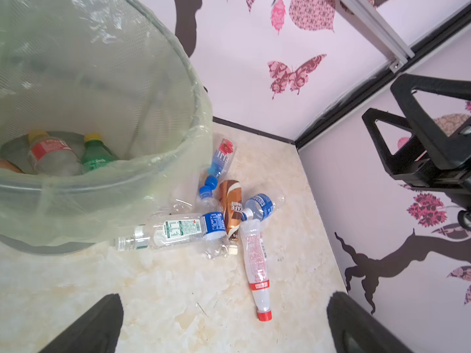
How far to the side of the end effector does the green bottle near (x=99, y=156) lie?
Roughly 22.5 centimeters left for the green bottle near (x=99, y=156).

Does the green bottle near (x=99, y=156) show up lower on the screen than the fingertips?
No.

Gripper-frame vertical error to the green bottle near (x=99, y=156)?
The TCP, moving up or down in the gripper frame to center on the green bottle near (x=99, y=156), needs to go 5.4 centimeters down.

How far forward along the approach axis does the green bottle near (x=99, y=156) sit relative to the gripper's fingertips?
That'd be 32.2 centimeters.

